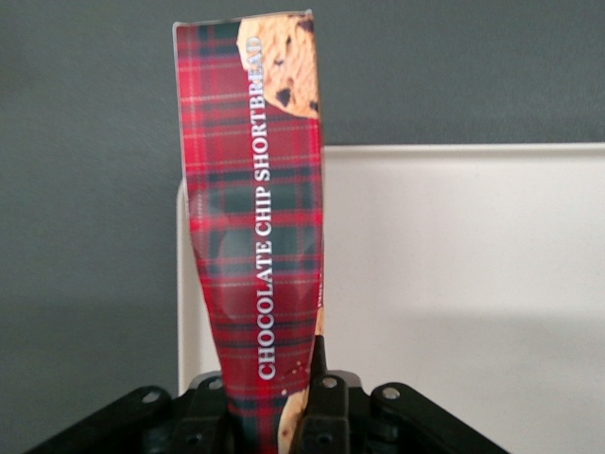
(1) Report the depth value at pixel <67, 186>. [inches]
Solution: Its depth is about 9.9 inches.
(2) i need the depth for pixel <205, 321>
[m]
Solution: Its depth is about 0.243 meters.
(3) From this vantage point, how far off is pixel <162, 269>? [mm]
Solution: About 247 millimeters from the camera.
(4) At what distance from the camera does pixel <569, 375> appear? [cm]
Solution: Approximately 22.2 centimeters.
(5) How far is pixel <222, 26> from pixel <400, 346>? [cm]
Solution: Best guess: 20.6 centimeters.
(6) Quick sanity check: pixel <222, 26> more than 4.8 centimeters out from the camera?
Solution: yes
